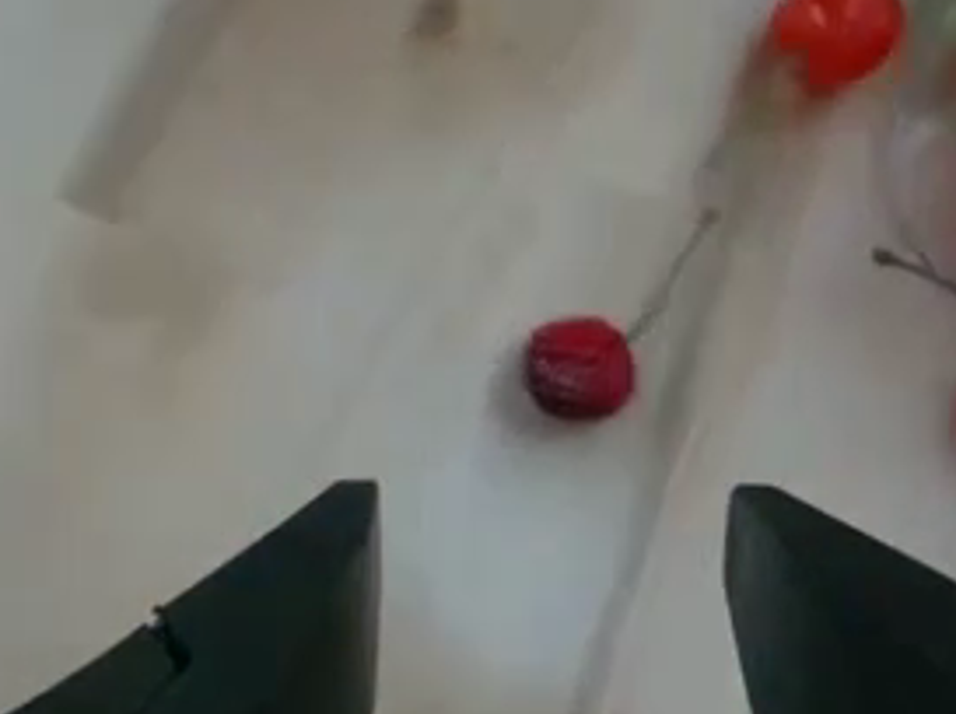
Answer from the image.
- Would pushing the red tomato at 838,19 to the left, as seen from the camera, move it toward the red round fruit at 579,372?
[1] yes [2] no
- [1] yes
- If the red tomato at 838,19 were nudged slightly to the right in the image, would the gap between it and the red round fruit at 579,372 in the photo shrink?
[1] no [2] yes
- [1] no
- If the image is covered over from the bottom upward, is the red round fruit at 579,372 hidden before the red tomato at 838,19?
[1] yes [2] no
- [1] yes
